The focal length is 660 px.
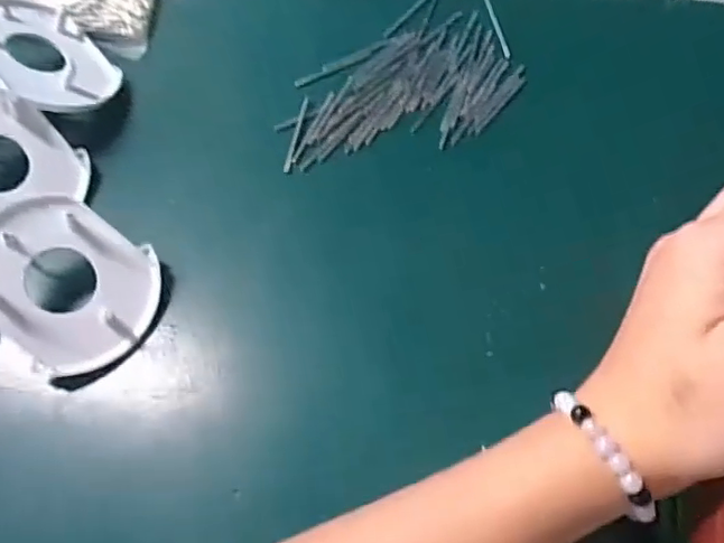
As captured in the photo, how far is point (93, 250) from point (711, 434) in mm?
229

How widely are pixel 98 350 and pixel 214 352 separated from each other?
0.266 m

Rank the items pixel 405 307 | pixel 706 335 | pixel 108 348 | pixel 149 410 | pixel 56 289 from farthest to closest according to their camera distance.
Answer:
1. pixel 405 307
2. pixel 149 410
3. pixel 56 289
4. pixel 108 348
5. pixel 706 335

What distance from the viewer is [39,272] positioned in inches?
11.45

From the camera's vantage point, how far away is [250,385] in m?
0.551

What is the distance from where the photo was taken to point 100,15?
0.342 m

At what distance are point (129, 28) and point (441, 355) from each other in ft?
1.293

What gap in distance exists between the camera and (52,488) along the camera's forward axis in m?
0.382

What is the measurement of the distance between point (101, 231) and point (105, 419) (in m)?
0.211

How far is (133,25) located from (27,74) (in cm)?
6.8

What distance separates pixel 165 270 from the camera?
281 mm

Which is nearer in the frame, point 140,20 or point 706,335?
point 706,335

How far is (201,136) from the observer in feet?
1.461

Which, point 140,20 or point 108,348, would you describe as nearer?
point 108,348

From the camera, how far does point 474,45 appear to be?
33.6cm

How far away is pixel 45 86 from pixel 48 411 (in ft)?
0.636

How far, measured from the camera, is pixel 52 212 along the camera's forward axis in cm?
26.8

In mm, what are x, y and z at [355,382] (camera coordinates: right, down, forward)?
(-6, 102, 604)

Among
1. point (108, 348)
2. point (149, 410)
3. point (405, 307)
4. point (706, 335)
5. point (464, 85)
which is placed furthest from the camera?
point (405, 307)

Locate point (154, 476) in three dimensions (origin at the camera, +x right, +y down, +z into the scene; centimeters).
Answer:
(-14.7, 14.6, 46.7)

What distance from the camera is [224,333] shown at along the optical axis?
538mm

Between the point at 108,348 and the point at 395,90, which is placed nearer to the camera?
the point at 108,348

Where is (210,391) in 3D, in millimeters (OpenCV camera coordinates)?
(-120, 95, 523)
